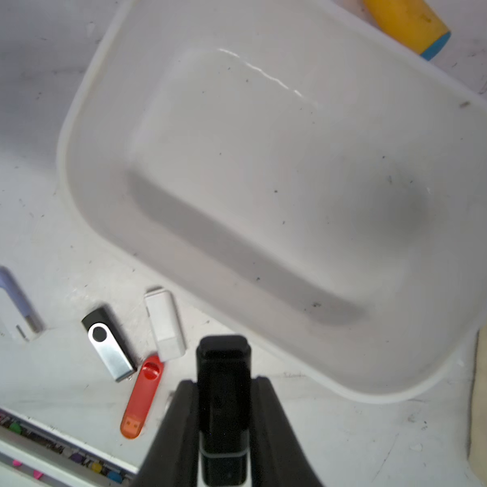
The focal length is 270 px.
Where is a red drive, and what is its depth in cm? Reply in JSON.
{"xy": [143, 396], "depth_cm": 21.4}
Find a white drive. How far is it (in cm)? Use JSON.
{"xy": [165, 323], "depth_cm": 20.9}
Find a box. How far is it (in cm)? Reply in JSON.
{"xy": [72, 139], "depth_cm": 15.9}
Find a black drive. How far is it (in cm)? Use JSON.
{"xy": [222, 354], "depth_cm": 8.3}
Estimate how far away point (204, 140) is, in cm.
20.5
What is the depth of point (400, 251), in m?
0.208
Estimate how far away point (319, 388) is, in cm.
21.8
